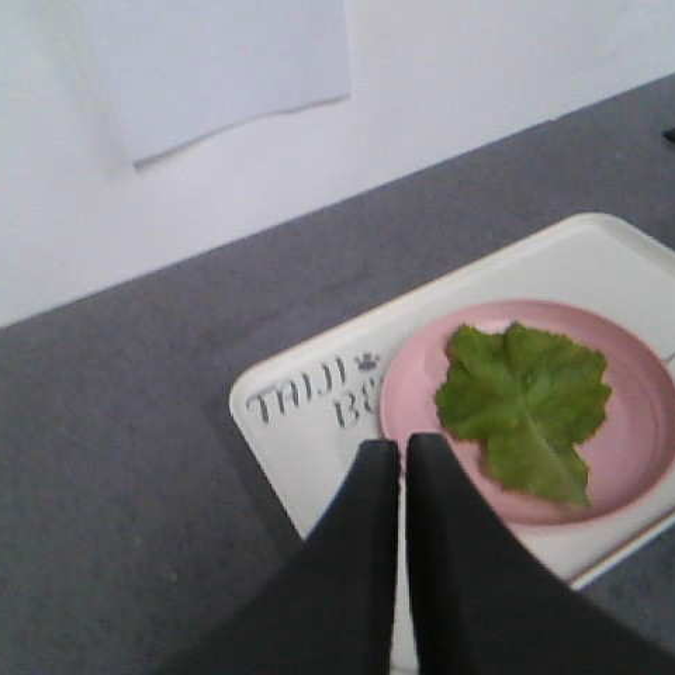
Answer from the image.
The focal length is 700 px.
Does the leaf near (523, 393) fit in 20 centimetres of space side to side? Yes
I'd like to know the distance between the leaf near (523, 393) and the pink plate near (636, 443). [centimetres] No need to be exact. 8 centimetres
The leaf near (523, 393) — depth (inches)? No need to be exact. 18 inches
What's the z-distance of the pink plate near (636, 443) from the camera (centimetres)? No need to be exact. 46 centimetres
